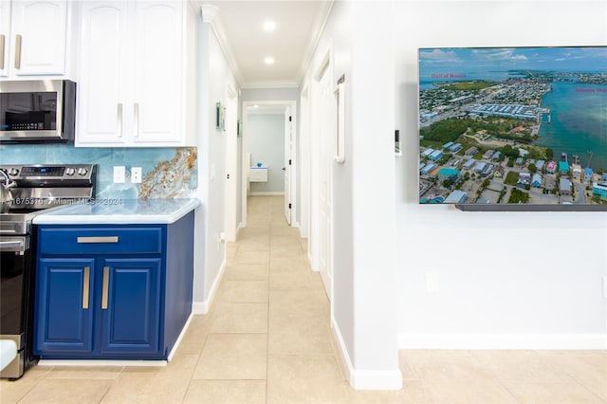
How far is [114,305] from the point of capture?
73.8 inches

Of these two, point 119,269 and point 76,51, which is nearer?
point 119,269

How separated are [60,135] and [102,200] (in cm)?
54

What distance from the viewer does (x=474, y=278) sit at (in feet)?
7.03

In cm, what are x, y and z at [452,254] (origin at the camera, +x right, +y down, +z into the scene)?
(100, 35, 213)

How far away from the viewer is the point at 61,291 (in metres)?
1.86

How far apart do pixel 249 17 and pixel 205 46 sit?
62 centimetres

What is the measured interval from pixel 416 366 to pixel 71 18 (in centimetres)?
321

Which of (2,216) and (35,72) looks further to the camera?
(35,72)

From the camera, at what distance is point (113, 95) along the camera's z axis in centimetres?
225

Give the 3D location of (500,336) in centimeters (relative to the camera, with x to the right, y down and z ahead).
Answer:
(132, 90, 215)

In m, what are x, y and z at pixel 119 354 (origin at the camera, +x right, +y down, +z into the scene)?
(-1.08, 0.90, 1.89)

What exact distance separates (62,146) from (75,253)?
1100 millimetres

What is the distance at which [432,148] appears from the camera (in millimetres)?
1952

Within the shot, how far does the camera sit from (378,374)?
1.74 metres

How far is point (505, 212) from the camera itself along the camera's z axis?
6.96 feet

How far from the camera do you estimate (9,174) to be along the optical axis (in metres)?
2.34

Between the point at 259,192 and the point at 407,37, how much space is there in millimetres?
8381

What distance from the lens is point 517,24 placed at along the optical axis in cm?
208

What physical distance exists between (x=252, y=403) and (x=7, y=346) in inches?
47.6
